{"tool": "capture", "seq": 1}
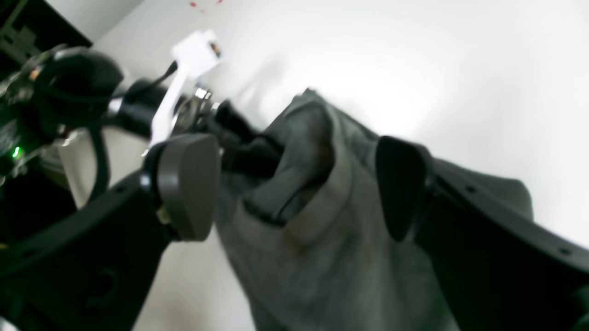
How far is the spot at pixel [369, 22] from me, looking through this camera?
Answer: Close to 35 centimeters.
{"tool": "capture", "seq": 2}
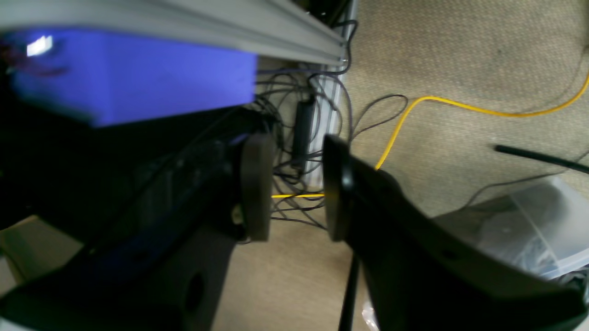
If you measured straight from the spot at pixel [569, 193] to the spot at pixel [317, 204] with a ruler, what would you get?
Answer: Just about 58 centimeters.
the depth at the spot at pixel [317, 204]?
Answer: 79 centimeters.
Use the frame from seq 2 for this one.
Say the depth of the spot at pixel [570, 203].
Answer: Roughly 49 centimeters.
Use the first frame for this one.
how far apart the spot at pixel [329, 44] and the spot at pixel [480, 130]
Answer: They're about 22 centimeters apart.
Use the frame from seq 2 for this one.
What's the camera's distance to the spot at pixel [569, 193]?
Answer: 52 centimeters or so.
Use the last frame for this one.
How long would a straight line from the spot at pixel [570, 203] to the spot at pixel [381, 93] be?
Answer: About 45 centimeters.
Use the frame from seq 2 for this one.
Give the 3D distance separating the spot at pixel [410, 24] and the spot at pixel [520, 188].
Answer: 47 centimeters or so.
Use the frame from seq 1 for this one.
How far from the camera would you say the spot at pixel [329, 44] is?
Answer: It's about 35 centimeters away.
